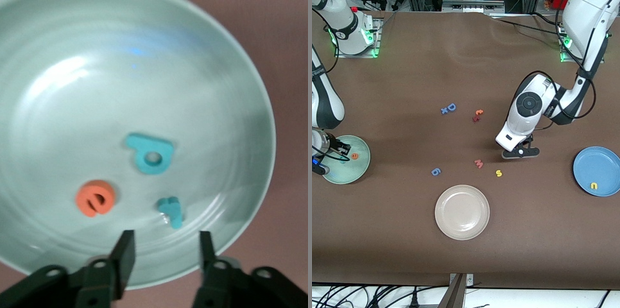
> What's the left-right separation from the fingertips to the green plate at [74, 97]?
Left: 55 mm
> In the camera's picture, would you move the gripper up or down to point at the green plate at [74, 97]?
Up
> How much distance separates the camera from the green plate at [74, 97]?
148 mm
